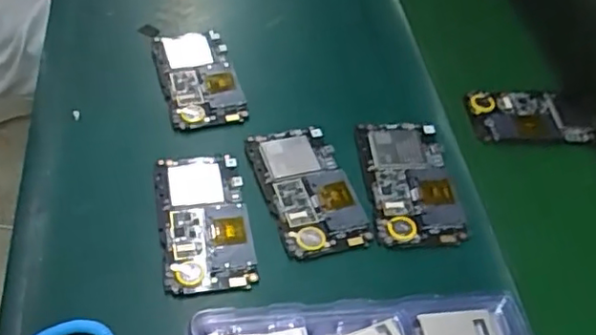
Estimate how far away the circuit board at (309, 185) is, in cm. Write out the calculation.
Edge pixels: (286, 130), (337, 252)
True size: about 10.3 cm
Apparent size = sqrt((337 - 286)^2 + (252 - 130)^2) = 132 px
Focal length: about 610 px
Distance = focal length * true size / apparent size = 610 * 10.3 / 132 = 47.6 cm
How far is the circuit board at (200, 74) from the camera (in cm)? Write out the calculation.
Edge pixels: (186, 33), (214, 126)
True size: about 8.8 cm
Apparent size = sqrt((214 - 186)^2 + (126 - 33)^2) = 97 px
Distance = focal length * true size / apparent size = 610 * 8.8 / 97 = 55.3 cm
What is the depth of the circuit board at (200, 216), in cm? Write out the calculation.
Edge pixels: (198, 157), (211, 292)
True size: about 10.3 cm
Apparent size = sqrt((211 - 198)^2 + (292 - 157)^2) = 136 px
Distance = focal length * true size / apparent size = 610 * 10.3 / 136 = 46.2 cm
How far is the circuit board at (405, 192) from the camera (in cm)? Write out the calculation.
Edge pixels: (398, 123), (425, 246)
True size: about 9.9 cm
Apparent size = sqrt((425 - 398)^2 + (246 - 123)^2) = 126 px
Distance = focal length * true size / apparent size = 610 * 9.9 / 126 = 47.9 cm
